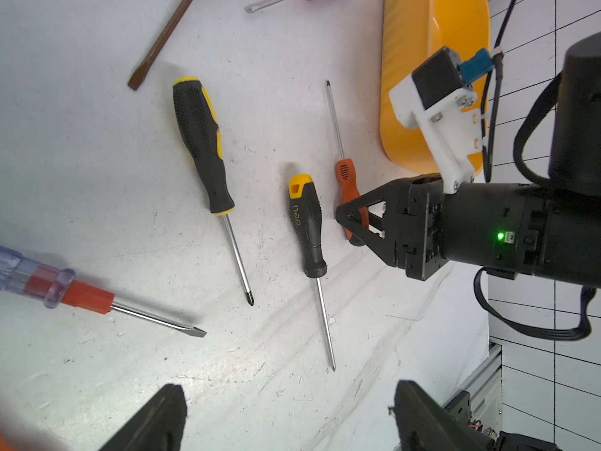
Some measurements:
What's the approach distance from the fingertips to the yellow storage box @ (409, 48)? (in cm)
Answer: 27.5 cm
For the fingers to point straight at the yellow storage box @ (409, 48), how much horizontal and vertical travel is needed? (in cm)
Answer: 13.6 cm right, then 12.9 cm up
